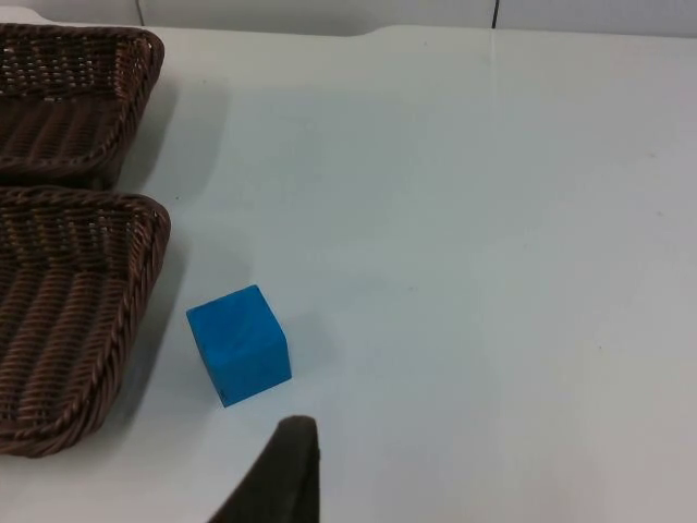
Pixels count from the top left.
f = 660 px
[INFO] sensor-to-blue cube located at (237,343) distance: 0.407 m
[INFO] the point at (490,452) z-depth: 0.413 m
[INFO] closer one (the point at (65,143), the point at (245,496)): the point at (245,496)
